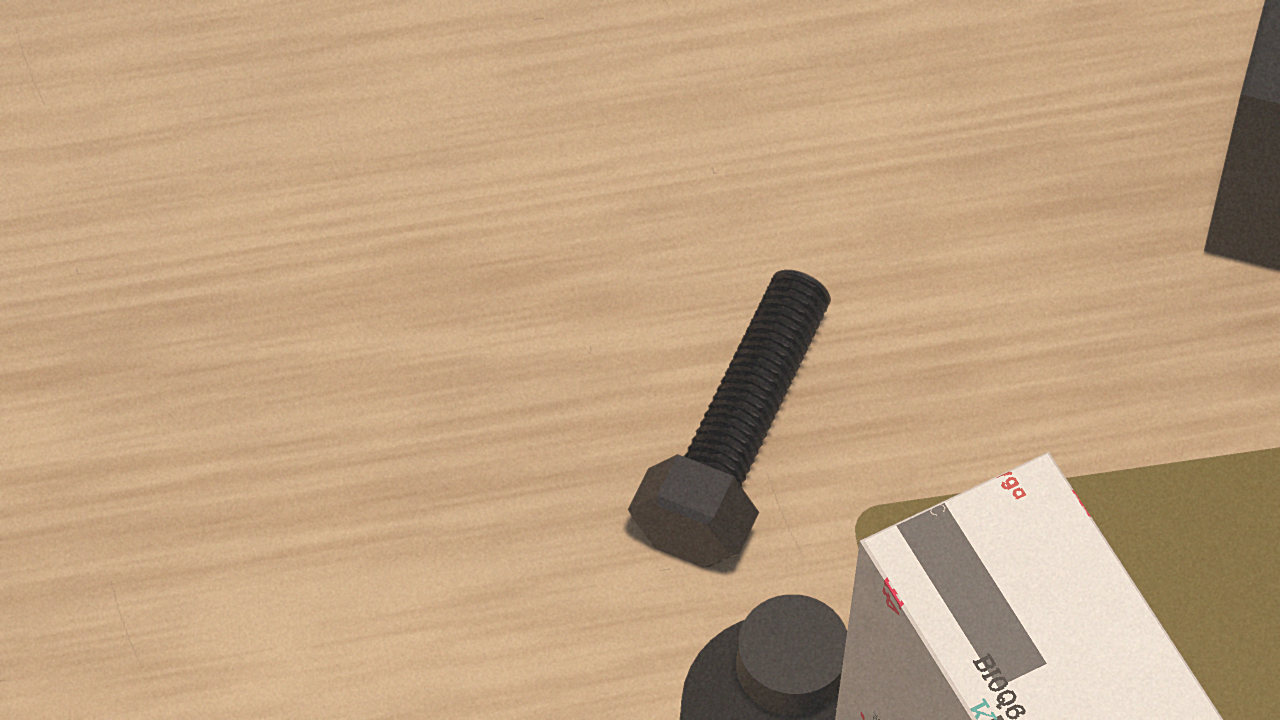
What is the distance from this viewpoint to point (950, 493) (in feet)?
5.240

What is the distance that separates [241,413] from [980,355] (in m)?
0.225

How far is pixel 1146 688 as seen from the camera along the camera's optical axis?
4.149 ft

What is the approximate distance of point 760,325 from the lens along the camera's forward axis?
1.598m

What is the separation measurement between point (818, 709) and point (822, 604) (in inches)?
1.12

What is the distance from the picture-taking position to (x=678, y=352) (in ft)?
5.311

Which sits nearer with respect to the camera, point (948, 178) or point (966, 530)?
point (966, 530)

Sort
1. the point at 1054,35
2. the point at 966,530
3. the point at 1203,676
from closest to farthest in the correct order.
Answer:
the point at 966,530
the point at 1203,676
the point at 1054,35

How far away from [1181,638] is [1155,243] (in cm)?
13.7

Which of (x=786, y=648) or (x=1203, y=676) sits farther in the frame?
(x=1203, y=676)

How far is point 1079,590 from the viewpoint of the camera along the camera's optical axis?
4.190 ft

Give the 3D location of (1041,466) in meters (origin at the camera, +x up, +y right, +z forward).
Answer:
(-0.026, 0.098, 1.294)

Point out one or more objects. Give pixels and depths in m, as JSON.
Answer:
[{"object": "bolt", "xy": [732, 430], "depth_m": 1.578}]

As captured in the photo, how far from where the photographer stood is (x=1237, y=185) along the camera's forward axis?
1.603 m

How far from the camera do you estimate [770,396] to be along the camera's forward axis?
158.8 cm

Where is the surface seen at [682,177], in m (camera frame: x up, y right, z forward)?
(0.057, 0.013, 1.650)

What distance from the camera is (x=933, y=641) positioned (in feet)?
4.164

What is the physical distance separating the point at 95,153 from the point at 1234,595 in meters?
0.376
